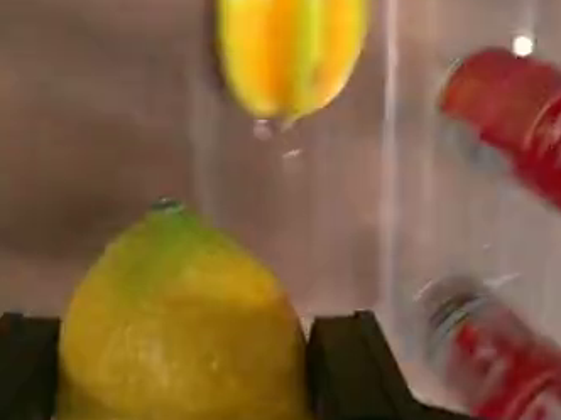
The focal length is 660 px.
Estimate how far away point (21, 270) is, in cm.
34.4
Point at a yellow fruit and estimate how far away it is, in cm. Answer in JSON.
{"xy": [183, 419], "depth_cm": 11.7}
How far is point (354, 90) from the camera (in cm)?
37.0
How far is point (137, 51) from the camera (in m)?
0.326
